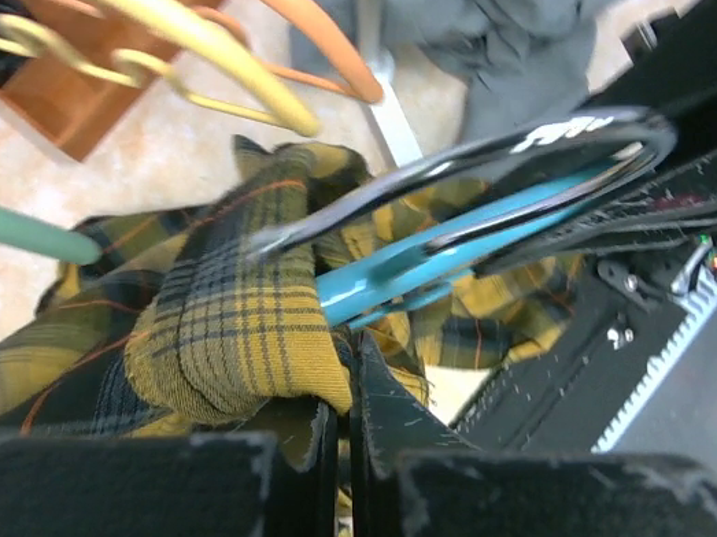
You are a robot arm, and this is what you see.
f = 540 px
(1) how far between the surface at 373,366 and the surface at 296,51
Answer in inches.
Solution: The 3D distance between the surface at 373,366 and the surface at 296,51 comes to 18.6 inches.
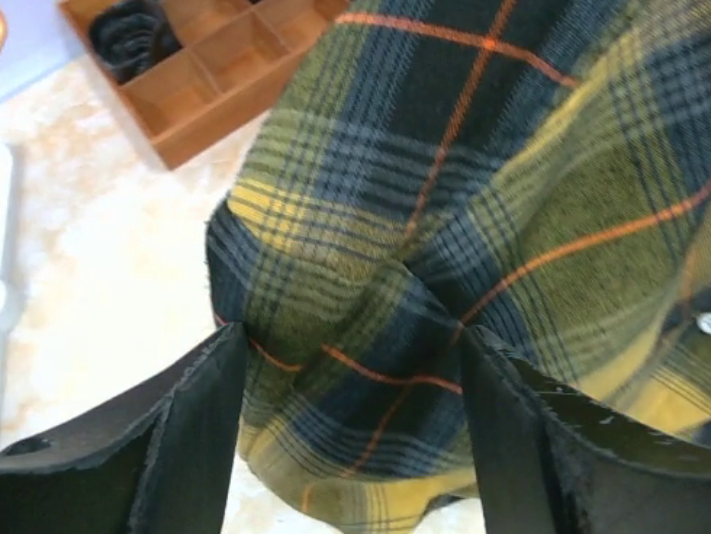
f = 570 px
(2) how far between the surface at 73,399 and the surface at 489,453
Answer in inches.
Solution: The 3D distance between the surface at 73,399 and the surface at 489,453 comes to 19.4 inches.
